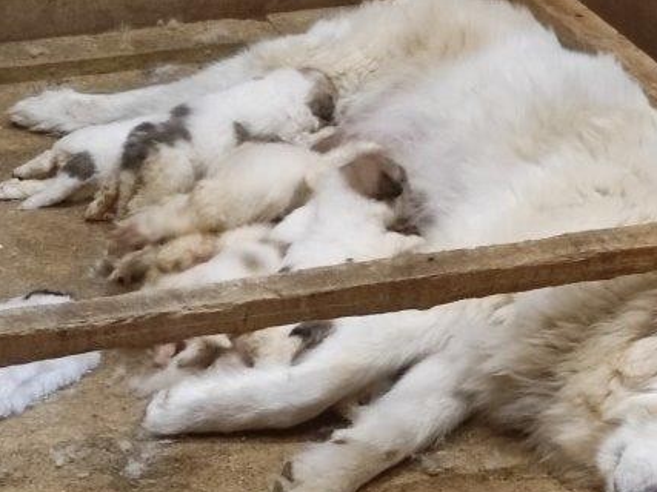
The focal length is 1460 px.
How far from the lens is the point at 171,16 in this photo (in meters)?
5.95

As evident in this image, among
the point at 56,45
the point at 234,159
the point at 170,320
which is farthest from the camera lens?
the point at 56,45

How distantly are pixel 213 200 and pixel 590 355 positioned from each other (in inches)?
45.3

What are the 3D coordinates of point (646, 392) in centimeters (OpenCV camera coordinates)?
(69, 32, 320)

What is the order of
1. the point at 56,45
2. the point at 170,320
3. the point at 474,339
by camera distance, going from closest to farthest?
the point at 170,320 → the point at 474,339 → the point at 56,45

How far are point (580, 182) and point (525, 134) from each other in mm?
386

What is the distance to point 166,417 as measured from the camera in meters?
3.47

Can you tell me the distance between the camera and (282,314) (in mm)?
2911

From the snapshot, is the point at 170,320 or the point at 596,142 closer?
the point at 170,320

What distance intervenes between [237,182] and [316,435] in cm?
80

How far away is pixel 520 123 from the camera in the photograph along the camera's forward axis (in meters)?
3.99

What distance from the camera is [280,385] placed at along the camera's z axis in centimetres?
344

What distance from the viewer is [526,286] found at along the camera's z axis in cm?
306

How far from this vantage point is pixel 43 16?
5.81m

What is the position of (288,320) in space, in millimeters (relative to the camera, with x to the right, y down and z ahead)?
(-80, 150, 2931)

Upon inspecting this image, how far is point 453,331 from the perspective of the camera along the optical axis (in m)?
3.51

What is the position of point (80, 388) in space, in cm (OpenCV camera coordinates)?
(-62, 36, 368)

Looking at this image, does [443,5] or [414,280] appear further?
[443,5]

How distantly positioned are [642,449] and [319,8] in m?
3.32

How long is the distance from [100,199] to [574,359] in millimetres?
1589

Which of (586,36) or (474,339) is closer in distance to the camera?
(474,339)

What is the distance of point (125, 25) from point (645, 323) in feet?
10.6

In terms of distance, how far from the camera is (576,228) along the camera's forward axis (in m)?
3.46
